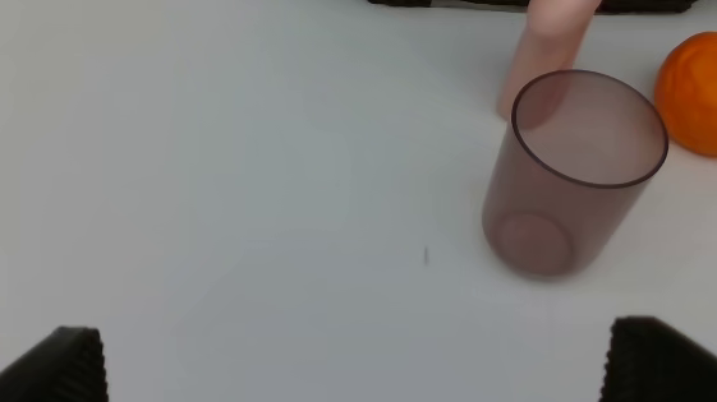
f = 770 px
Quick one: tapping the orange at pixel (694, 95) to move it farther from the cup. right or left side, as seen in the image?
Left.
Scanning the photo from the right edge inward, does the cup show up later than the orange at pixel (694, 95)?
Yes.
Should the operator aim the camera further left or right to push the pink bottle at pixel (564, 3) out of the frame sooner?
Left.
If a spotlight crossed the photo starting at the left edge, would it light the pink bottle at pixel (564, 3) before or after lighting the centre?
After.
